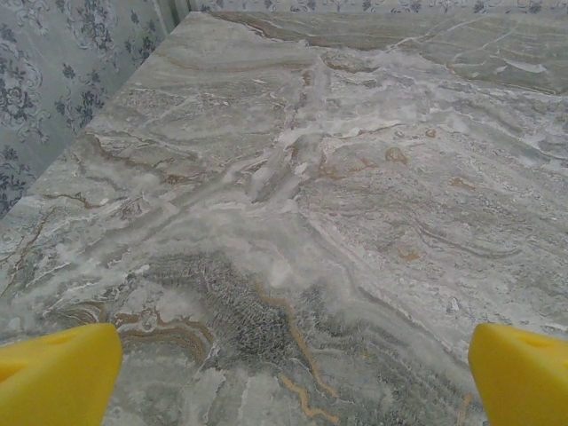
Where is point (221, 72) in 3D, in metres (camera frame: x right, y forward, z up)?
(-0.060, 0.310, 0.126)

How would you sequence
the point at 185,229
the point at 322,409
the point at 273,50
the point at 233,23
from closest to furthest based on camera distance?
the point at 322,409
the point at 185,229
the point at 273,50
the point at 233,23

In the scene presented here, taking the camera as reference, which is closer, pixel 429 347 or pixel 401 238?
pixel 429 347

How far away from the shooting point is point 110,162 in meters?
0.243

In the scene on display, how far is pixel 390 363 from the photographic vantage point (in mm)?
146

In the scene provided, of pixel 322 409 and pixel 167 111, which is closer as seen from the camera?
pixel 322 409

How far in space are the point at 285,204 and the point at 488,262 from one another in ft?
0.363

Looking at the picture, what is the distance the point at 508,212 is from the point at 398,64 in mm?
167

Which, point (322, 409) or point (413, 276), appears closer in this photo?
point (322, 409)

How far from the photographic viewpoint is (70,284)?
18.3cm

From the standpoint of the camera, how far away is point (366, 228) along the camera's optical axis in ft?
0.623

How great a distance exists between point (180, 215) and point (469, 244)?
0.526 ft

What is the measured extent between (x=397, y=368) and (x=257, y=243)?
9.1 cm

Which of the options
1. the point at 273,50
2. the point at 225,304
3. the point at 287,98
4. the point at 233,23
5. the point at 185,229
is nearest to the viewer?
the point at 225,304

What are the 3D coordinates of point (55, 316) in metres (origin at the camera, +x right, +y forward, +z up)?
(-0.116, 0.171, -0.051)

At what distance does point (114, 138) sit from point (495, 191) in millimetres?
261

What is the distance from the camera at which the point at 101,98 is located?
0.349 metres

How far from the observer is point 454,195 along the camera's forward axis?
200mm

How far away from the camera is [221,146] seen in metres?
0.244

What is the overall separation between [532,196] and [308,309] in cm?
14.3

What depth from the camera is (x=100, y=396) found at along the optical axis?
8.8cm

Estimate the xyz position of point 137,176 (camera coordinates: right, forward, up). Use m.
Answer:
(-0.101, 0.232, 0.025)

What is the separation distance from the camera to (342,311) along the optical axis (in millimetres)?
162
